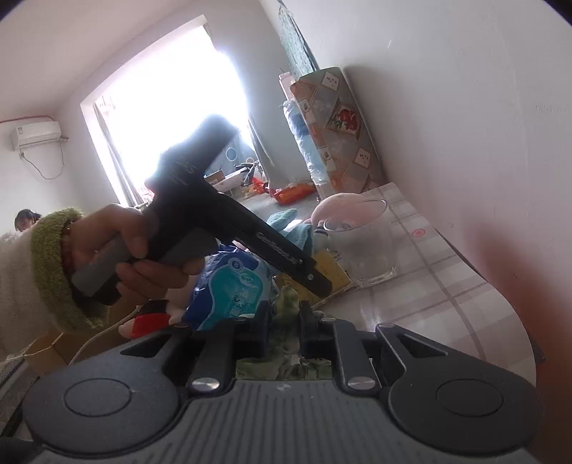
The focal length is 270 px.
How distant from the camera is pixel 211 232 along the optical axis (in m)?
0.193

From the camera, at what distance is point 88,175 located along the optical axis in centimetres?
261.1

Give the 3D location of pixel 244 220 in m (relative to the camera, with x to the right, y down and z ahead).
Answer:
(-0.029, -0.016, 0.190)

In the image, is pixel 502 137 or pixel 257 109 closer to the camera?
pixel 502 137

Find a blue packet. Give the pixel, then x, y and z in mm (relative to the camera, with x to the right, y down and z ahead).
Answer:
[229, 286], at (-59, 46, 273)

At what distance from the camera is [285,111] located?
1.078 m

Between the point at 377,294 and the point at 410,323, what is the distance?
0.066 meters

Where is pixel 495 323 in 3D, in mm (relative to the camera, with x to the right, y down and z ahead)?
(143, 56, 133)

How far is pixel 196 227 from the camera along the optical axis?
19.0cm

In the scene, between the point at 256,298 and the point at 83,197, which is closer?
the point at 256,298

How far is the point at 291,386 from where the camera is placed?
2.38 inches

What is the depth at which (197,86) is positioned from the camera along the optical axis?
3.178 metres

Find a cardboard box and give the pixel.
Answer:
(47, 353)

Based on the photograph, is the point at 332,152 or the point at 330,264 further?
the point at 332,152

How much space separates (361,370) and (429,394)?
0.070 ft

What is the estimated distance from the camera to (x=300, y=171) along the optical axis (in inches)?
100.29

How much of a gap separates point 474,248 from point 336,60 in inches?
31.57

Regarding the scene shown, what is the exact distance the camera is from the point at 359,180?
33.68 inches

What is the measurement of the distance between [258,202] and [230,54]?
171.1 centimetres
